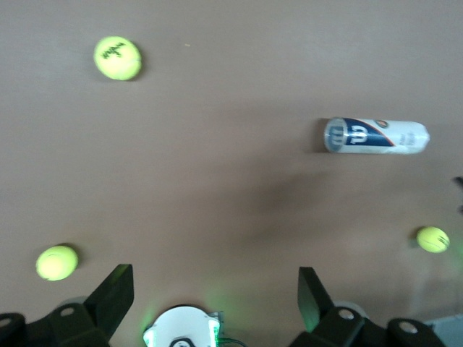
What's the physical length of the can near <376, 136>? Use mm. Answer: Maybe 228 mm.
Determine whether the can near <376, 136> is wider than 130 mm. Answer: no
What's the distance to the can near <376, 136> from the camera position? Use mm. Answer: That's 566 mm.
